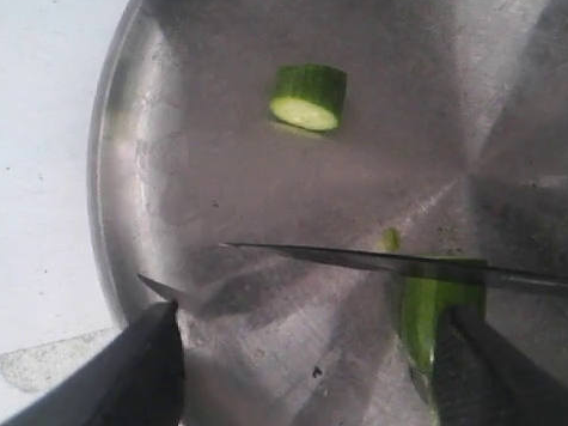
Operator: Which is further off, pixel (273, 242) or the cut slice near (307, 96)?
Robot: pixel (273, 242)
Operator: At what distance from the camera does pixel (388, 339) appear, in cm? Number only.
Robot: 19.2
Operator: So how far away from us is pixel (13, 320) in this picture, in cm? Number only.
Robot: 20.7
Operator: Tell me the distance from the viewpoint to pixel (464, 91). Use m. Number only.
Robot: 0.195
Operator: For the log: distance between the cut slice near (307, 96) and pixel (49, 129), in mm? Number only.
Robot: 103
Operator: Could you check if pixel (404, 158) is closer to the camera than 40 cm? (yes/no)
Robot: yes
